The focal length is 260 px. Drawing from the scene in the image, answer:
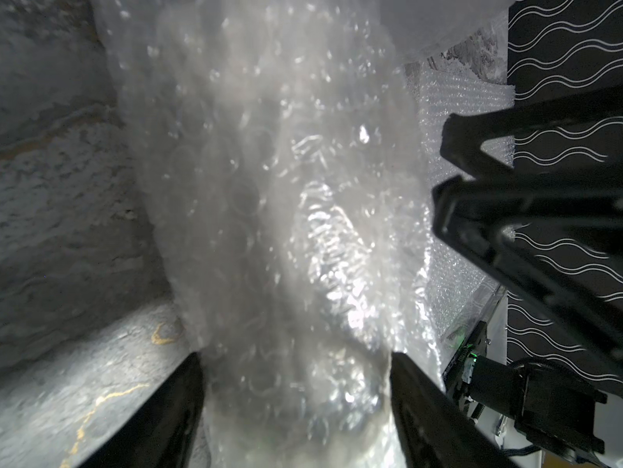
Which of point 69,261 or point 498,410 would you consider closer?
point 69,261

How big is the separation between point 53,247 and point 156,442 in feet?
0.243

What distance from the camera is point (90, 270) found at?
0.098 m

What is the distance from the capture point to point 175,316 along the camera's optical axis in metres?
0.121

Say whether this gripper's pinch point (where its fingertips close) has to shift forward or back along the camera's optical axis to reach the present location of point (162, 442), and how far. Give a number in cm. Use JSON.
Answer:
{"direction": "back", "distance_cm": 3.0}

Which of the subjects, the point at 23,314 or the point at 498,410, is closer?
the point at 23,314

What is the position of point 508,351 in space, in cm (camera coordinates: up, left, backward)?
(-26.8, -48.1, -66.6)

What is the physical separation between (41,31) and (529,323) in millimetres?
838

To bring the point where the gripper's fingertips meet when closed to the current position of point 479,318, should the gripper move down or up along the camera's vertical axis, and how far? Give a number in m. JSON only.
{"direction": "down", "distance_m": 0.092}

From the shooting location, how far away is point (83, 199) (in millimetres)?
94

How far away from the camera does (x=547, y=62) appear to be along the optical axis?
1.602 feet

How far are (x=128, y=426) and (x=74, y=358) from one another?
0.058 meters

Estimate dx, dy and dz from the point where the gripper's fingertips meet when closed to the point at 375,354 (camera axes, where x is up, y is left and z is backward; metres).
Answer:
(0.005, -0.028, -0.004)

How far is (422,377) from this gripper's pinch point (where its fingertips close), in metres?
0.041

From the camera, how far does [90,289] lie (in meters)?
0.099

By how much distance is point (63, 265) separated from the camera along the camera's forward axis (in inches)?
3.64

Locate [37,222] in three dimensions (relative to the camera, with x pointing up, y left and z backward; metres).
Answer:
(0.004, 0.095, -0.087)

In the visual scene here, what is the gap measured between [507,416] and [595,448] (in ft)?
0.281

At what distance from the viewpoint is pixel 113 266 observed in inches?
4.05

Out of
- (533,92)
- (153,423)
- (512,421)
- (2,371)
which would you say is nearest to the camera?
(153,423)

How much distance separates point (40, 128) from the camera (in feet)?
0.277

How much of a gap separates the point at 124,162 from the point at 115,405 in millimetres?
94

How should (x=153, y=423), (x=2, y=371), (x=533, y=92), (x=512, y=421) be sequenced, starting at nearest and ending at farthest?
(x=153, y=423) < (x=2, y=371) < (x=512, y=421) < (x=533, y=92)

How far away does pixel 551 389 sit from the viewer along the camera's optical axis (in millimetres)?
355

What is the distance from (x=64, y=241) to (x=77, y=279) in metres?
0.014

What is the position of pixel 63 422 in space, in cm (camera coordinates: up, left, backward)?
(-6.7, 9.4, -9.7)

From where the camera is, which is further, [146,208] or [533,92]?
[533,92]
